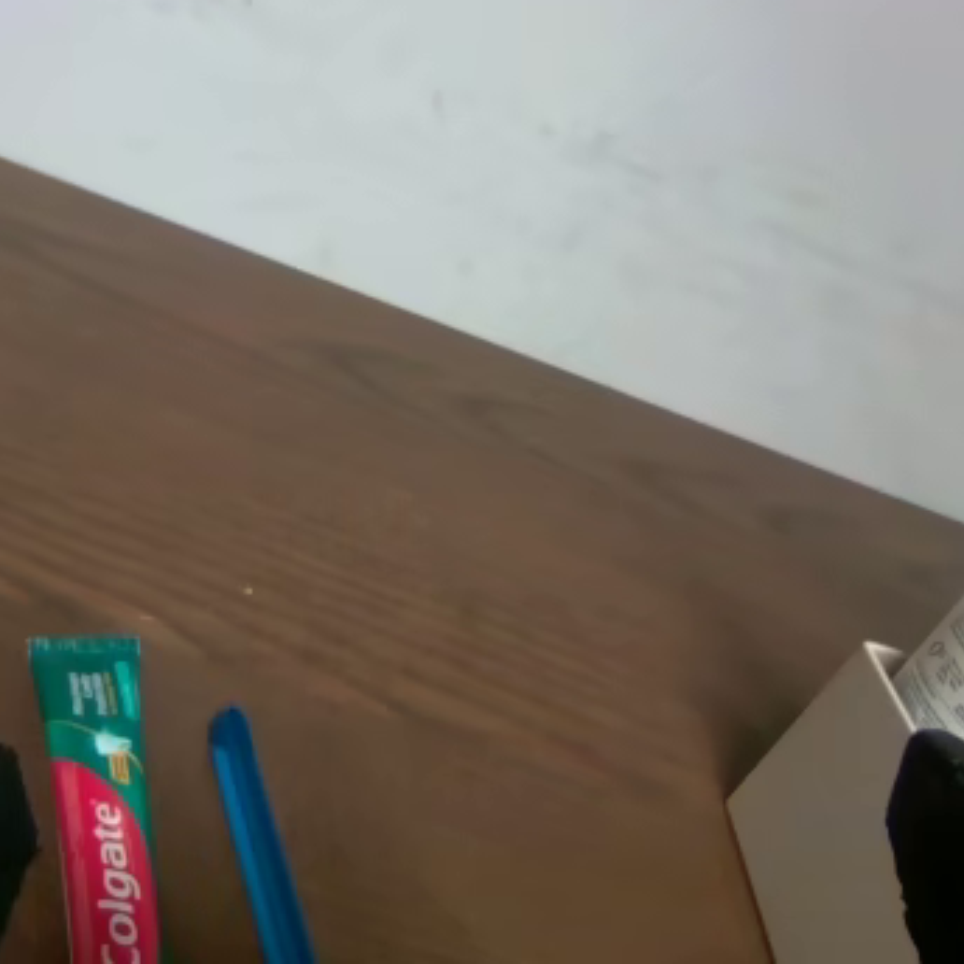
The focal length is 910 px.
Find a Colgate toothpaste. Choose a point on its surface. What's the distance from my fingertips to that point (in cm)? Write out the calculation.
Where the fingertips would meet: at (438, 784), depth: about 9.5 cm
Colgate toothpaste: at (85, 668), depth: about 27.2 cm
Ahead = object depth - fingertip depth = 27.2 - 9.5 = 17.7 cm
Right of the fingertips: about -10.8 cm
Down from the fingertips: about 2.8 cm
Total distance = sqrt(ahead^2 + right^2 + down^2) = sqrt(17.7^2 + (-10.8)^2 + 2.8^2) = 20.9 cm
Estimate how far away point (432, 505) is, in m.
0.439
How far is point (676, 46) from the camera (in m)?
0.517
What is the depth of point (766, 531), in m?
0.553
